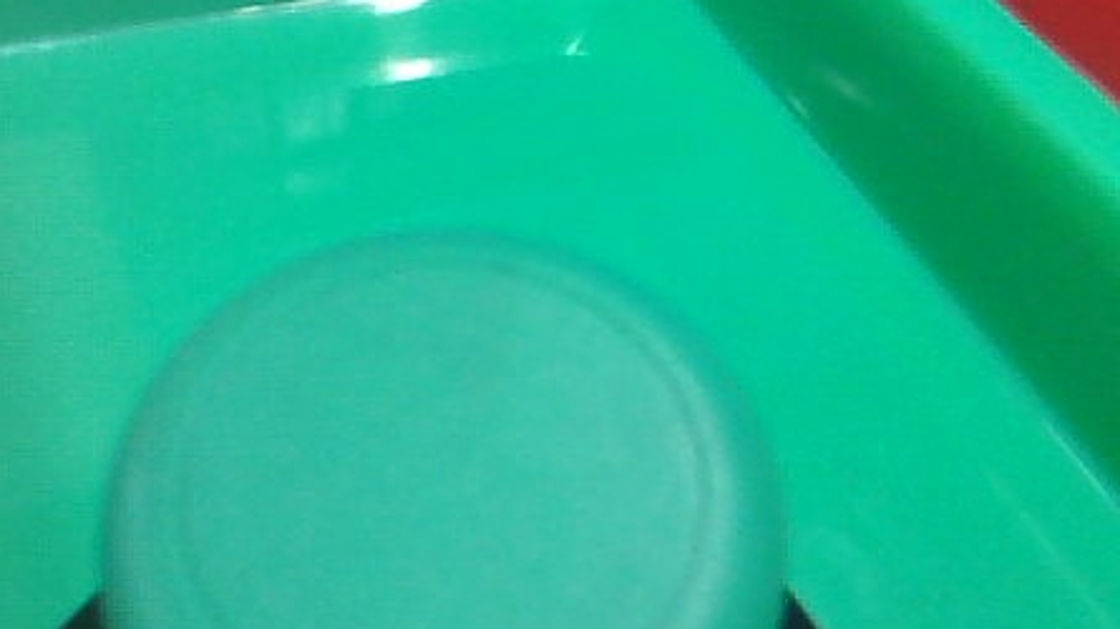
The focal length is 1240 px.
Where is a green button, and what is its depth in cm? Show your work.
Location: (444, 597)
Endpoints: (112, 556), (778, 556)
Size in pixels = 778 - 112 = 666 px
Real size ~ 3.7 cm
Depth = focal length * real size / size in pixels = 1240 * 3.7 / 666 = 6.9 cm
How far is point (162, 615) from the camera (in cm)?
6.5
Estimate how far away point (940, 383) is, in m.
0.186
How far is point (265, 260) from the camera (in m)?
0.198
